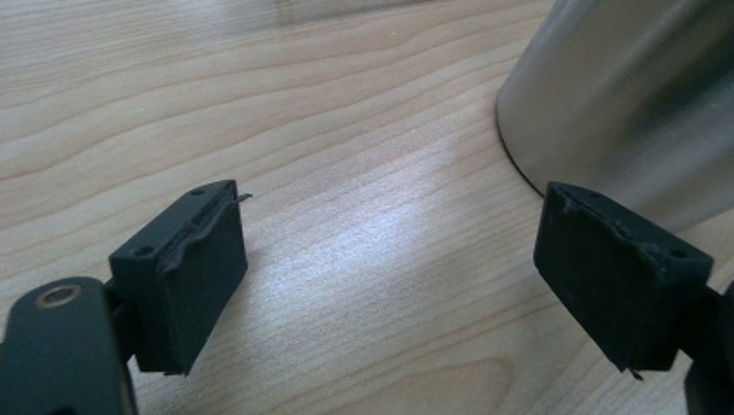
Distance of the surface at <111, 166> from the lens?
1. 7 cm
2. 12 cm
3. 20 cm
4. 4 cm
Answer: 2.
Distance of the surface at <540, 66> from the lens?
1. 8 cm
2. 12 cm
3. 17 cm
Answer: 2.
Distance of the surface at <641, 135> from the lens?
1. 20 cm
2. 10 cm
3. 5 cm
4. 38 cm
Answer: 2.
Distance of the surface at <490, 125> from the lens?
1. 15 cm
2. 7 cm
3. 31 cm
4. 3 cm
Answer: 1.
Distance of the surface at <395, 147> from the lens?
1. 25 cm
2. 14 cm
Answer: 2.
